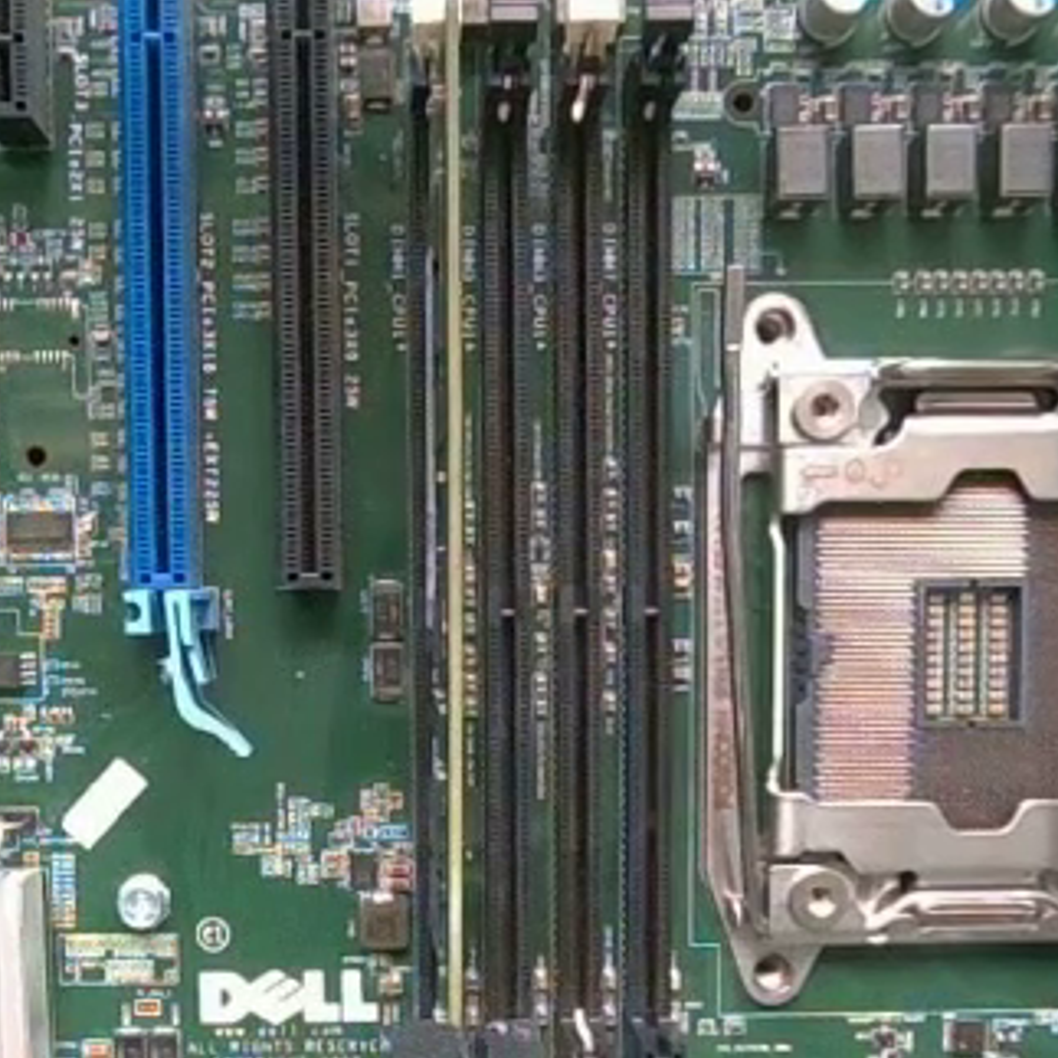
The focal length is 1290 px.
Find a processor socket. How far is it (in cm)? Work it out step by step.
Pixel: (971, 656)
Edges: (962, 361), (972, 941)
Apparent size = √((972 - 962)² + (941 - 361)²) = 580 px
Real size ≈ 8.4 cm
Depth = focal length · real size / apparent size = 1290 · 8.4 / 580 = 18.7 cm
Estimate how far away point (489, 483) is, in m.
0.186
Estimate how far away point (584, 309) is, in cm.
18.5
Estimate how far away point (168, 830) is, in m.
0.191
